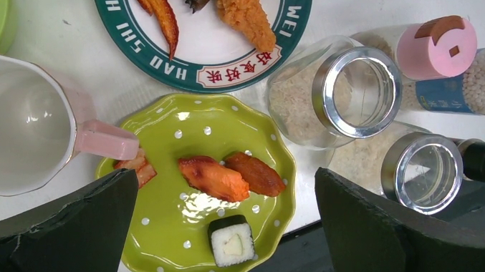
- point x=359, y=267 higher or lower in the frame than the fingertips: lower
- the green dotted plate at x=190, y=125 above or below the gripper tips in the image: above
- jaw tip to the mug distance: 20.7 cm
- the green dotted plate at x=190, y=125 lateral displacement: left: 3.5 cm
